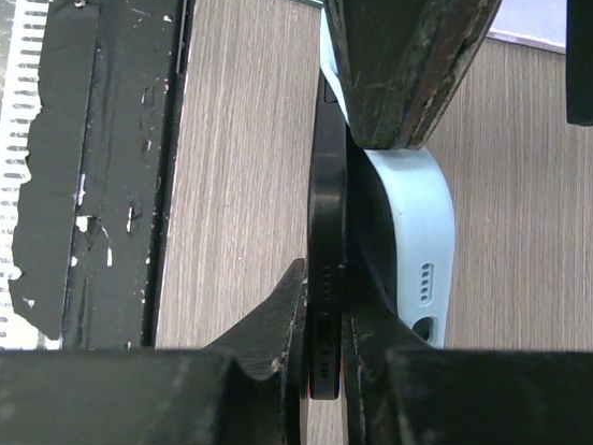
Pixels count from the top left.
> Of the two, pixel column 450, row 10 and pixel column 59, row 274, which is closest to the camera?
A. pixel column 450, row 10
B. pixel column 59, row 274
A.
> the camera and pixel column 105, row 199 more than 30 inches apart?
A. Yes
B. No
B.
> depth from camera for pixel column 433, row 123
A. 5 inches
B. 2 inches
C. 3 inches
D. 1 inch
C.
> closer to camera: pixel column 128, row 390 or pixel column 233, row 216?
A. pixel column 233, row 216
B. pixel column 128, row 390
B.
